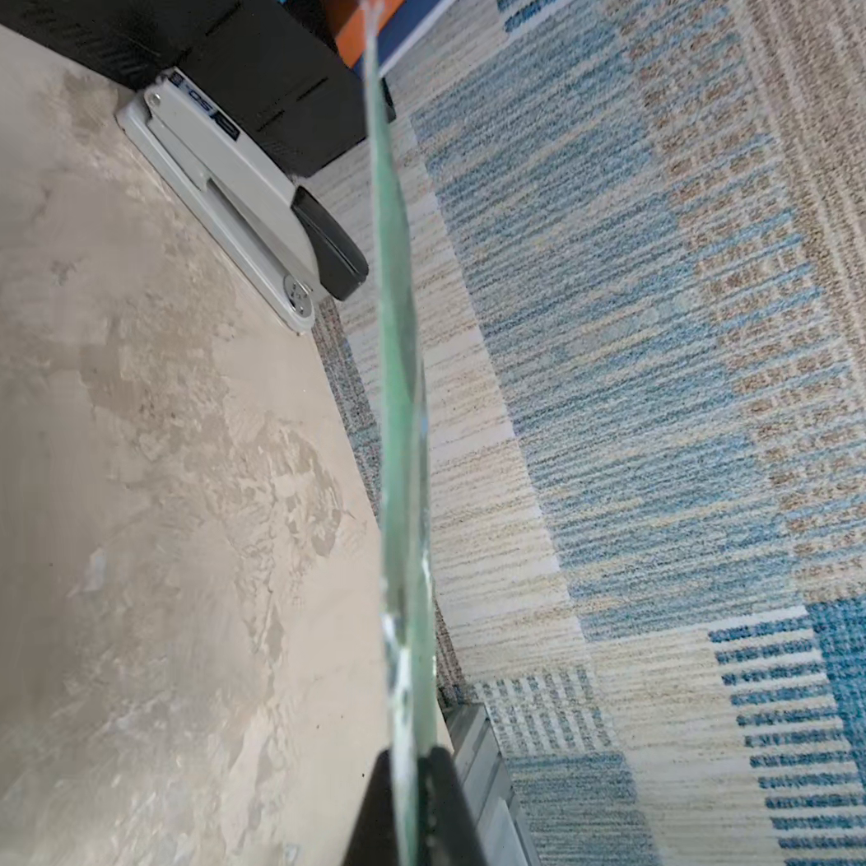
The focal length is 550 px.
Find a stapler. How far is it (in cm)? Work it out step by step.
Position in the image: (299, 259)
Opposite edges: (205, 227), (276, 166)
Size in pixels = sqrt((276 - 205)**2 + (227 - 166)**2) = 94 px
True size ~ 5.2 cm
Depth = focal length * true size / size in pixels = 550 * 5.2 / 94 = 30.4 cm
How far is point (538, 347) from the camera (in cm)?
39.3
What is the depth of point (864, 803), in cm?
35.7
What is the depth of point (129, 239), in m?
0.27
